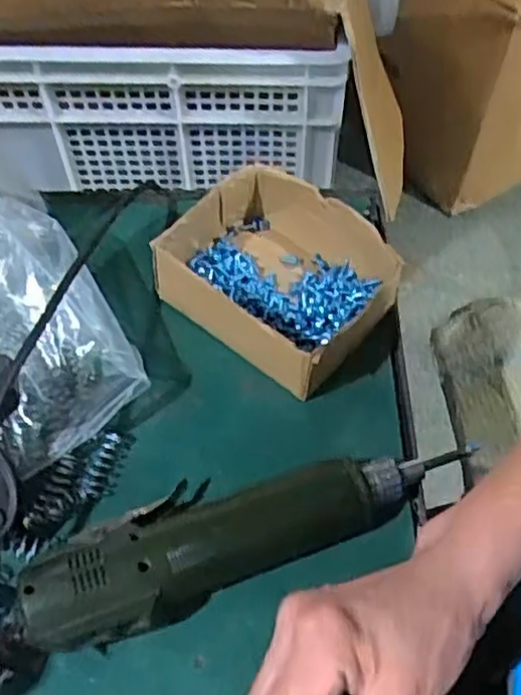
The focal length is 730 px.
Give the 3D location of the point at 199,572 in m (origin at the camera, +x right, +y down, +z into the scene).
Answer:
(-0.030, 0.112, 0.361)

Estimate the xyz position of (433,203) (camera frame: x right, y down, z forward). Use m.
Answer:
(0.342, -0.284, 1.437)

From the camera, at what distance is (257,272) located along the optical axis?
0.489 meters

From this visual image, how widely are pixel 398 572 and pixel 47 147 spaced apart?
69.1 centimetres

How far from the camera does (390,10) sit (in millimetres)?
1149

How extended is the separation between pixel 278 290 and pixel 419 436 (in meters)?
0.781

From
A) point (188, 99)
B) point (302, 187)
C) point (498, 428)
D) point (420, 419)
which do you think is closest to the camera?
point (302, 187)

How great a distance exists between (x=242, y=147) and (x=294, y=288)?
1.503 ft

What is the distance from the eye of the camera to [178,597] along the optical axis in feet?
1.176

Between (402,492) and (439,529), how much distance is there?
57mm

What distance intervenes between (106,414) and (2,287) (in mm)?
91

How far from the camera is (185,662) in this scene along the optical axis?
1.214 ft

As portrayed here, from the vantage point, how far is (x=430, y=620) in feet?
0.978

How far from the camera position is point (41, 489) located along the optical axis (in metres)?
0.401

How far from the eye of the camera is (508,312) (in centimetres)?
65.5

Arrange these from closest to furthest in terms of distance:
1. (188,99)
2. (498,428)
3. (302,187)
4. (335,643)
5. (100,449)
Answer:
(335,643) → (100,449) → (302,187) → (498,428) → (188,99)

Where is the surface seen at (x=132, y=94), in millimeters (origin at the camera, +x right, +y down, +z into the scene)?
(-138, -272, 805)

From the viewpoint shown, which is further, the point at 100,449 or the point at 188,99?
the point at 188,99

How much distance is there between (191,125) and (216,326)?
0.474 meters

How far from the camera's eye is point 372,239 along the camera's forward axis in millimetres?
458

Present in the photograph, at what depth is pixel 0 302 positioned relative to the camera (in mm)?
422

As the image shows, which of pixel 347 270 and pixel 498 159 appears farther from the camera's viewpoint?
pixel 498 159

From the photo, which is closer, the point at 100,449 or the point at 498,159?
the point at 100,449
